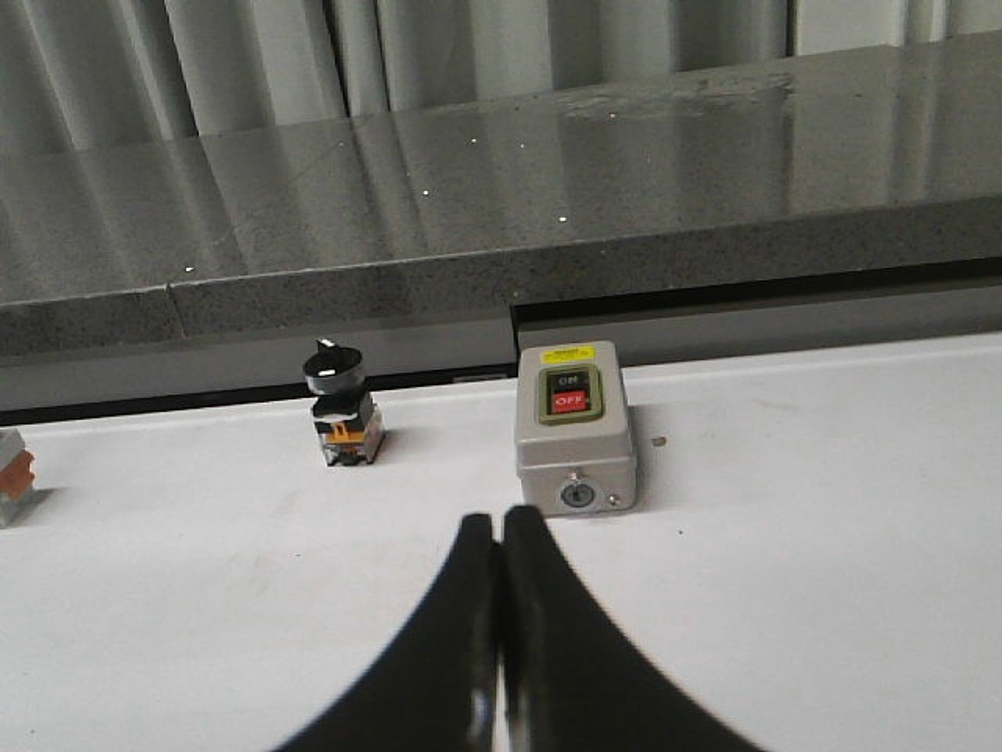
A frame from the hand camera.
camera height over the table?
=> The camera is 10.1 inches above the table.
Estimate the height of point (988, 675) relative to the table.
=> Measured up from the table, point (988, 675) is at 0.0 inches.
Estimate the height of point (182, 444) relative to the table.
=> Measured up from the table, point (182, 444) is at 0.0 inches.
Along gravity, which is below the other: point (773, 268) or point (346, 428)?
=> Of point (773, 268) and point (346, 428), point (346, 428) is lower.
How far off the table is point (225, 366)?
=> Measured up from the table, point (225, 366) is at 1.1 inches.
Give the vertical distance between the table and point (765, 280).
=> Measured up from the table, point (765, 280) is at 2.3 inches.
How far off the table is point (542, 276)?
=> Measured up from the table, point (542, 276) is at 3.0 inches.
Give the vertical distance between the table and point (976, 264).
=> Measured up from the table, point (976, 264) is at 1.8 inches.
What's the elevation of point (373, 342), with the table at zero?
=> Measured up from the table, point (373, 342) is at 1.3 inches.
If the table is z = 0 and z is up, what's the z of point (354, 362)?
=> Measured up from the table, point (354, 362) is at 2.5 inches.
